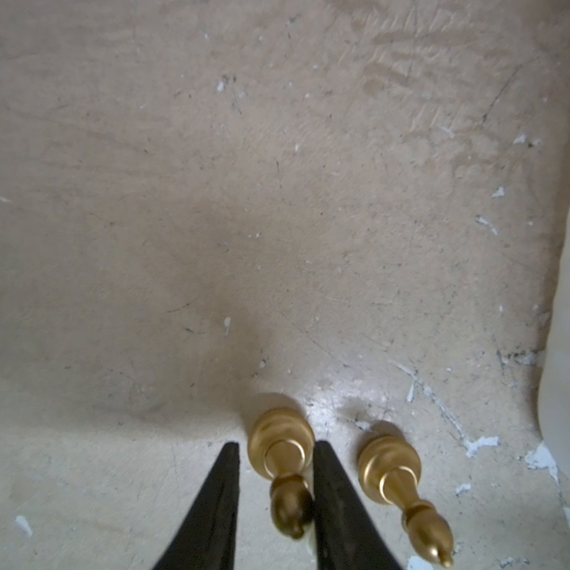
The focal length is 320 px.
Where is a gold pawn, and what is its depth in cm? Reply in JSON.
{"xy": [281, 440], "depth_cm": 11.3}
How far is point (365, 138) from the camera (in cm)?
11.6
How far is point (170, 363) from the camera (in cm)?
11.8
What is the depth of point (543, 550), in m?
0.15
